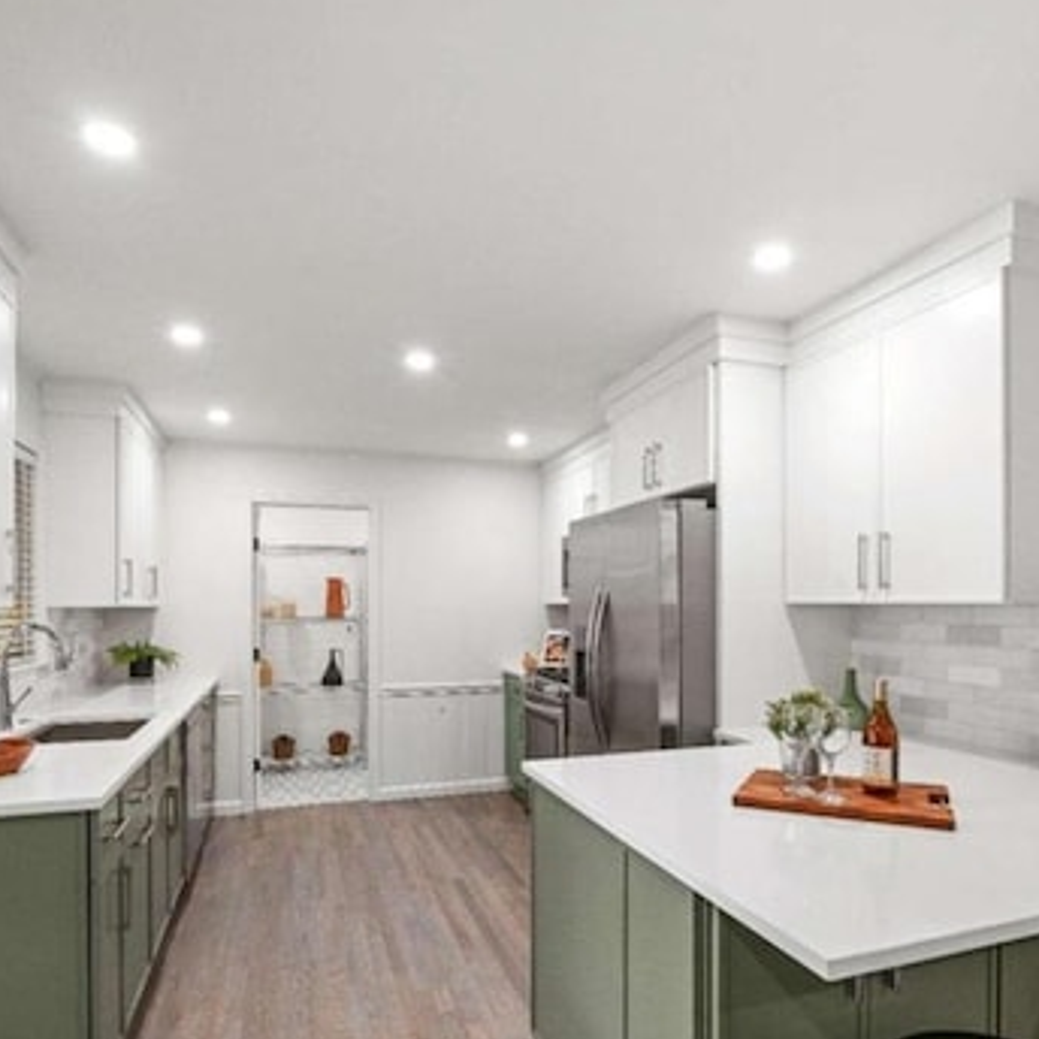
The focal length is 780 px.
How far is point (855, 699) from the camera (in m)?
2.738
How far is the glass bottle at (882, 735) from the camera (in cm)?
201.8
